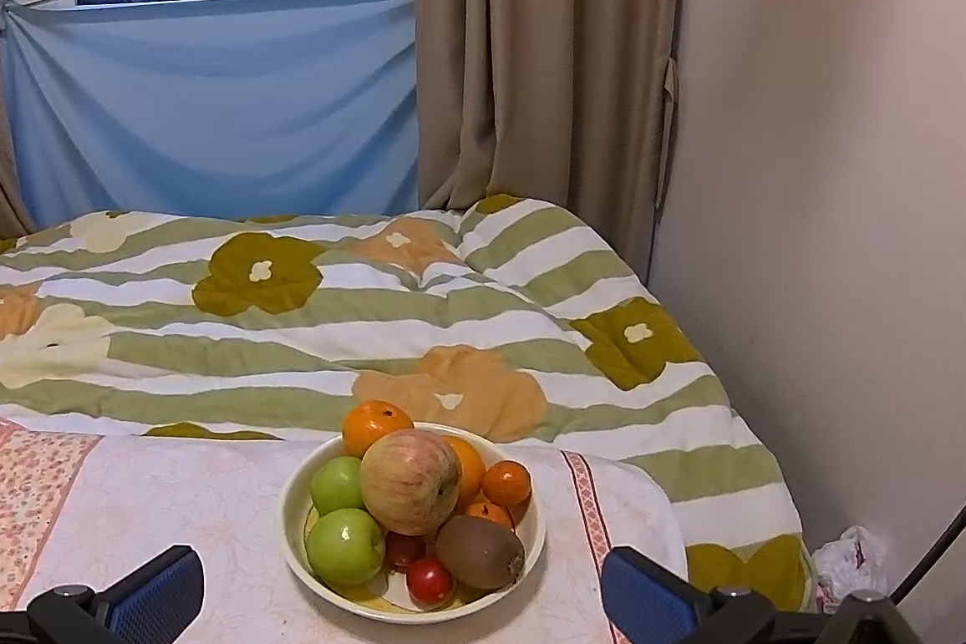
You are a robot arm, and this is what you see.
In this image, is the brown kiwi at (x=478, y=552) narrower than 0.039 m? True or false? false
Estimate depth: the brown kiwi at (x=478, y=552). That's 16 in.
